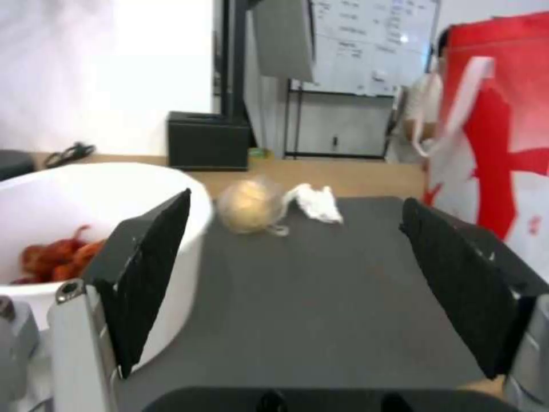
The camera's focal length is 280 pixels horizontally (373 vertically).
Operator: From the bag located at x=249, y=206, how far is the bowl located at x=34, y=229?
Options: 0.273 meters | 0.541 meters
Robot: 0.273 meters
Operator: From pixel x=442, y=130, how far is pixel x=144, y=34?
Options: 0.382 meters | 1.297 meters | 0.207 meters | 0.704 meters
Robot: 0.704 meters
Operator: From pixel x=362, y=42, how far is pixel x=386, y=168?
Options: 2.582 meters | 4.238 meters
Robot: 2.582 meters
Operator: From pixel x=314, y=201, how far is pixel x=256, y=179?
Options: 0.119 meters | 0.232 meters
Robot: 0.119 meters
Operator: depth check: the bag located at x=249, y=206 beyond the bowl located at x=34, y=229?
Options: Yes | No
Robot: Yes
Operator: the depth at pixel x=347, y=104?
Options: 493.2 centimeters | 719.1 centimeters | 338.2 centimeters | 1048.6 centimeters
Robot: 338.2 centimeters
